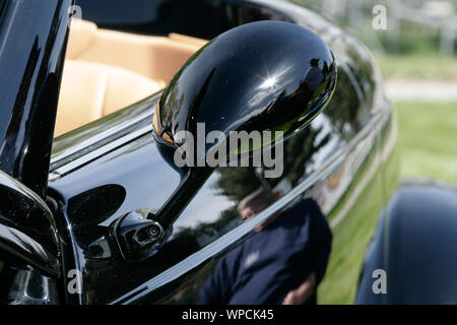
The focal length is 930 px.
What is the distance between the camera and the mirror housing @ [231, 104]? Roughly is fine. Use a full sentence. Answer: The distance from the camera to the mirror housing @ [231, 104] is 31 in.
Whats the length of the mirror housing @ [231, 104]
Roughly is fine. Use a full sentence. Answer: The real-world length of the mirror housing @ [231, 104] comes to approximately 9 in.
